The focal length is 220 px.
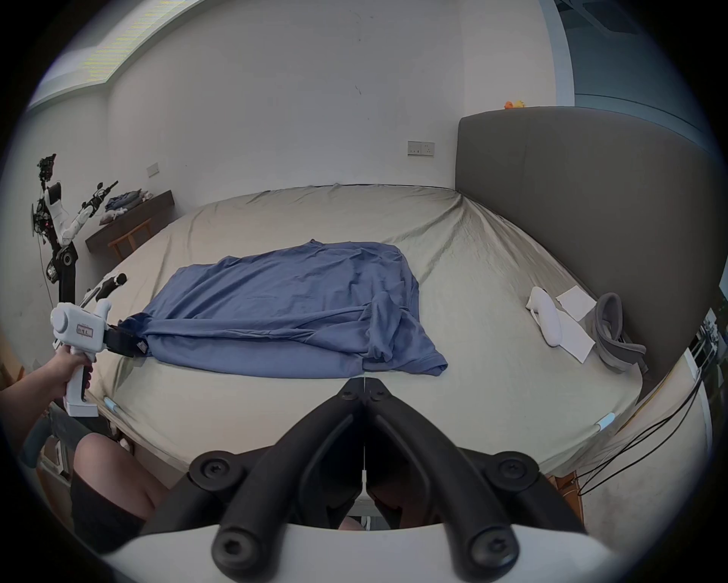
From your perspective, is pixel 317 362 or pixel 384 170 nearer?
pixel 317 362

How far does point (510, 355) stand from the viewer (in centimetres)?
27.7

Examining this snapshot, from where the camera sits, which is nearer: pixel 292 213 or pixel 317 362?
pixel 317 362

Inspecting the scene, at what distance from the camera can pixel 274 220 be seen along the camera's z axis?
0.79m

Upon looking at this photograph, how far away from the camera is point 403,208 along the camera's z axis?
2.782ft

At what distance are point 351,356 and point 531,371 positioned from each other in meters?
0.28

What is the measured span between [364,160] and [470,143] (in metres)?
0.66

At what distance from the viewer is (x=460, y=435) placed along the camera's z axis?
198 mm

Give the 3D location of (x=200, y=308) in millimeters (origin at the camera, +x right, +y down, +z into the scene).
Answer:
(-347, 35, 371)

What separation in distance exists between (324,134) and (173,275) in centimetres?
117.2

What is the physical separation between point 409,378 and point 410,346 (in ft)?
0.15

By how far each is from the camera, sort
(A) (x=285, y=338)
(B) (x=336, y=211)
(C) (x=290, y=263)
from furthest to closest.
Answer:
(B) (x=336, y=211) > (C) (x=290, y=263) > (A) (x=285, y=338)

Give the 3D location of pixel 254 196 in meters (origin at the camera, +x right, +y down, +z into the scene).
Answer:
(-0.725, -0.631, 1.224)

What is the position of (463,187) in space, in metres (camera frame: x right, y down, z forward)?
(0.608, -0.637, 1.125)

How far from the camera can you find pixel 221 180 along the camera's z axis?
1231mm

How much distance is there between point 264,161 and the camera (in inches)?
46.71

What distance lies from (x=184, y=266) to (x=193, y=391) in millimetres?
492

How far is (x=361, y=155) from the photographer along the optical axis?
47.18 inches

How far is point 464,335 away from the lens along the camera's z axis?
31.5 cm

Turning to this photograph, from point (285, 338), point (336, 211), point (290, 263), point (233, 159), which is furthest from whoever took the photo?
point (233, 159)

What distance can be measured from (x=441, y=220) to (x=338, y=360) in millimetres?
641

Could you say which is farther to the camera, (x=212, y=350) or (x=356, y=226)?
(x=356, y=226)

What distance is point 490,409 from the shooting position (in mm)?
217
